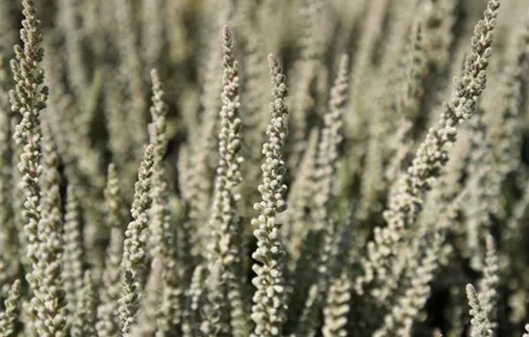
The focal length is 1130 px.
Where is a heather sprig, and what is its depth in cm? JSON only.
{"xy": [72, 249], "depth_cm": 52.4}
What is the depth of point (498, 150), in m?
0.62
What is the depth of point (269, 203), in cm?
43.7
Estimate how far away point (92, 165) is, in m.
0.63
